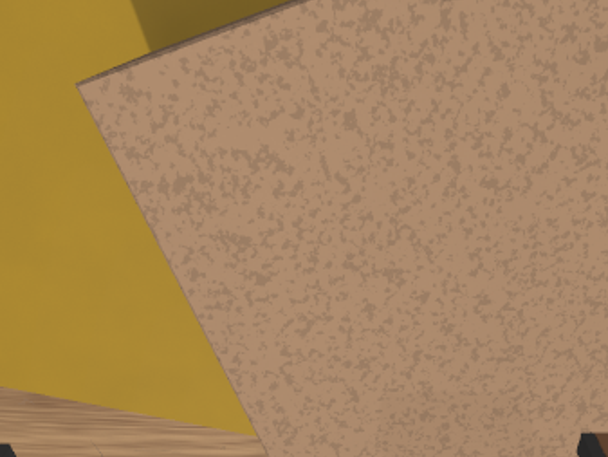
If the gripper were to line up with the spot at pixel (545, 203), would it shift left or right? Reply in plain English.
Relative to my fingers, the spot at pixel (545, 203) is on my right.

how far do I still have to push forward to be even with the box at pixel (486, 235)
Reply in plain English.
Along where the gripper points, the separation between its tips and the box is 6.5 cm.

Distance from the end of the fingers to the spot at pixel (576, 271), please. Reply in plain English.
The Euclidean distance from the gripper fingertips to the spot at pixel (576, 271) is 9.9 cm.

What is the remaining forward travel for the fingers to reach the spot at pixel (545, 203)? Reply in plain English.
For the fingertips to be even with the spot at pixel (545, 203), the arm must advance 6.8 cm.

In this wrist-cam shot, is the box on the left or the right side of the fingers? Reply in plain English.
The box is positioned to the gripper's right.

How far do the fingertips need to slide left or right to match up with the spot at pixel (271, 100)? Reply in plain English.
Laterally, the spot at pixel (271, 100) lies away from the gripper tips by 0.8 cm left.

